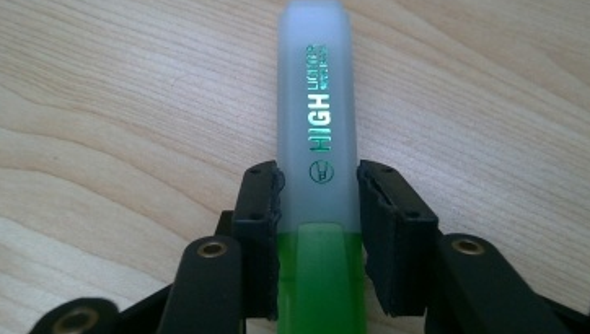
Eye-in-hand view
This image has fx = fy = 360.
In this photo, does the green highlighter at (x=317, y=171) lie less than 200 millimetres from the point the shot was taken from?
yes
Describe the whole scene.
A black two-jaw gripper holds a highlighter with a pale, whitish upper part and a green lower part. Shiny green lettering runs along the pale part. Behind it is a light wood-grain surface.
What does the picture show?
A black gripper is holding a pale and green highlighter over a light wood-grain surface.
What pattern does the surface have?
It has a light wood-grain pattern of streaks and curves.
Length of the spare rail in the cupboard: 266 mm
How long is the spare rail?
266 mm
